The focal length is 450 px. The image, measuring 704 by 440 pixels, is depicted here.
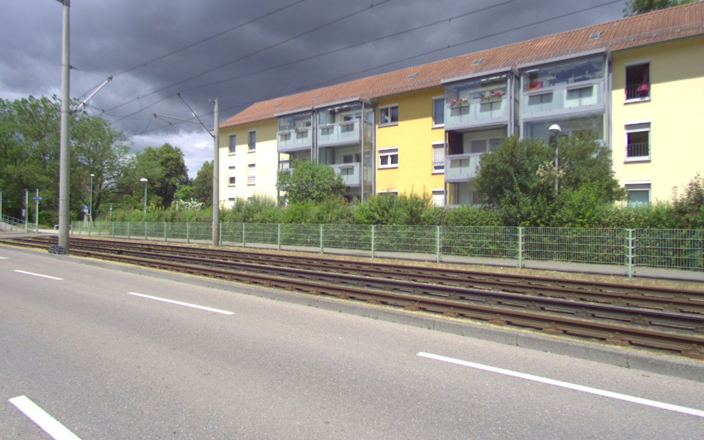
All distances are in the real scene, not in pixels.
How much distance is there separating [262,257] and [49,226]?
51025 millimetres

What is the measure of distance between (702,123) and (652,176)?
2.62m

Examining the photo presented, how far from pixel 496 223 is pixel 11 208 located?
65083 mm

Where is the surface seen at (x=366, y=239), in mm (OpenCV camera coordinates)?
(548, 788, 18669)

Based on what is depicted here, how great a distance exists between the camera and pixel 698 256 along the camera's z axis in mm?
12193

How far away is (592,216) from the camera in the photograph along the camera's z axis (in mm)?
13669

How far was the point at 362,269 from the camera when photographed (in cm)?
1248

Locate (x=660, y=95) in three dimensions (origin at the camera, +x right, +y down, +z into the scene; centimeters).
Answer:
(1325, -523, 2039)

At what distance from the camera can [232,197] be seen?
3741 centimetres

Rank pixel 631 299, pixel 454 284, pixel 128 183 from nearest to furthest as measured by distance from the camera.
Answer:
1. pixel 631 299
2. pixel 454 284
3. pixel 128 183

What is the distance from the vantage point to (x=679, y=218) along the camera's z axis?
1236 centimetres

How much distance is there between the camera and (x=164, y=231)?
2546 cm

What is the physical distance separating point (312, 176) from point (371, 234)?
7897mm

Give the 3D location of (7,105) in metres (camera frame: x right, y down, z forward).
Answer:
(-45.25, -14.58, 56.03)

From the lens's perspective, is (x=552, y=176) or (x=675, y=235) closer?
(x=675, y=235)

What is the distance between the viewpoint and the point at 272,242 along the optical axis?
23064 mm

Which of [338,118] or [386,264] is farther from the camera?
[338,118]

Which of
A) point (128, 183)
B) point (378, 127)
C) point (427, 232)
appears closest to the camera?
point (427, 232)

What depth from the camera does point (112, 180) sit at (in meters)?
71.0

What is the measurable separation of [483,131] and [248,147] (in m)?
19.3

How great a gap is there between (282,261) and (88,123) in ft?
199

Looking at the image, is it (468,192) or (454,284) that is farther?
(468,192)

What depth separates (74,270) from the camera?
11.6 m
